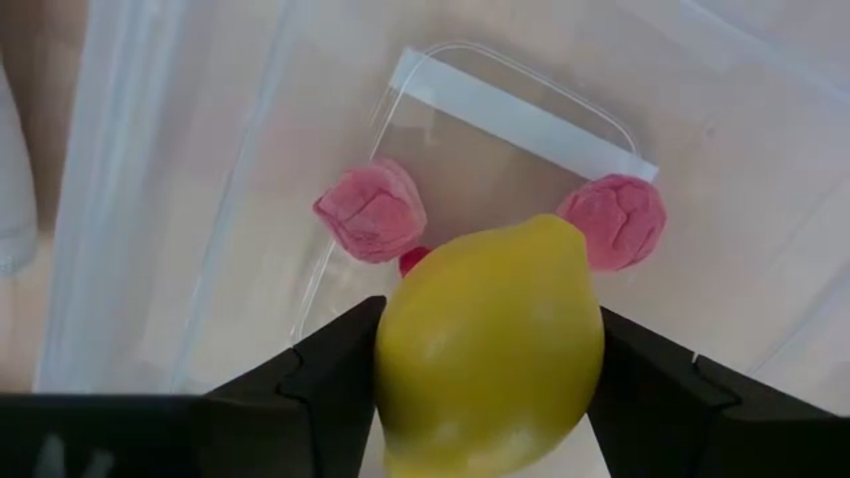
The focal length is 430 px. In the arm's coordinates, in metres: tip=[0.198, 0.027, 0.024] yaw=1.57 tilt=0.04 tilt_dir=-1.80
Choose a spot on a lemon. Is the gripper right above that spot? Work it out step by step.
Lemon: pixel (490, 348)
Where the gripper would land: (468, 318)
Gap right in the picture ≈ 0.002 m
Gap up in the picture ≈ 0.013 m (measured parallel to the ground, though from here the point appears below the landing spot)
Picture right, in the arm's axes = (cos(yaw), sin(yaw)) = (cos(1.57), sin(1.57)) = (0.001, 1.000)
Picture up, in the arm's axes = (-sin(yaw), cos(yaw)) = (-1.000, 0.001)
Move = gap right * picture right + gap up * picture up = 0.002 * (0.001, 1.000) + 0.013 * (-1.000, 0.001) = (-0.013, 0.002) m
Target = tip + move = (0.198, 0.027) + (-0.013, 0.002) = (0.185, 0.029) m
Distance to move = sqrt((-0.013)^2 + 0.002^2) = 0.013 m
Lined up (within 0.02 m)? 0.013 < 0.02, so yes
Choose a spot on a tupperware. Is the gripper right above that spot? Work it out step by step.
Tupperware: pixel (438, 173)
Where the gripper would land: (468, 318)
Gap right in the picture ≈ -0.008 m
Gap up in the picture ≈ 0.031 m
Picture right, in the arm's axes = (cos(yaw), sin(yaw)) = (cos(1.57), sin(1.57)) = (0.001, 1.000)
Picture up, in the arm's axes = (-sin(yaw), cos(yaw)) = (-1.000, 0.001)
Move = gap right * picture right + gap up * picture up = -0.008 * (0.001, 1.000) + 0.031 * (-1.000, 0.001) = (-0.031, -0.008) m
Target = tip + move = (0.198, 0.027) + (-0.031, -0.008) = (0.167, 0.019) m
Distance to move = sqrt((-0.031)^2 + (-0.008)^2) = 0.032 m
Lined up (within 0.02 m)? 0.032 >= 0.02, so no
